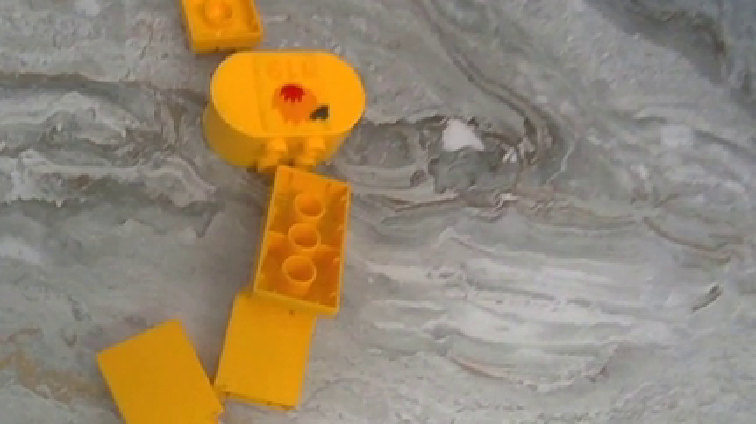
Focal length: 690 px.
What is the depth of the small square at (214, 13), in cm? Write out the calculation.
True size ≈ 3.2 cm
Edges: (185, 18), (257, 8)
Size in the image = √((257 - 185)² + (18 - 8)²) = 73 px
Distance from the camera = focal length × true size / size in the image = 690 × 3.2 / 73 = 30.2 cm
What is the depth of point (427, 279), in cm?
30.2
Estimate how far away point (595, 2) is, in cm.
39.5
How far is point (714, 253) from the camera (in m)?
0.354
